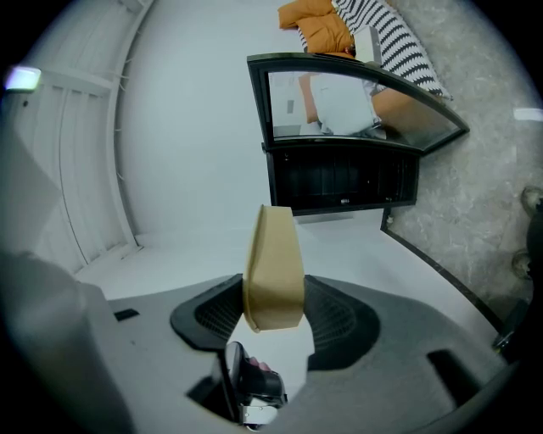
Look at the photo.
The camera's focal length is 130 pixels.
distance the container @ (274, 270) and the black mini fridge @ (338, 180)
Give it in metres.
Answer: Best guess: 0.985 metres.
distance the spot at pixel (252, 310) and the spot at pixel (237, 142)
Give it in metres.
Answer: Best guess: 1.076 metres.
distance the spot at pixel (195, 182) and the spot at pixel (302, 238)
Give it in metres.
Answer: Best guess: 1.041 metres.
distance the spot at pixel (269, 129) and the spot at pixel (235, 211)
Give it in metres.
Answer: Best guess: 0.762 metres.
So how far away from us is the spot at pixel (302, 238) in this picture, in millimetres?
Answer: Around 1054 millimetres.
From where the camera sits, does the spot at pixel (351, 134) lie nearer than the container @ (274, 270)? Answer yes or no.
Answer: No.
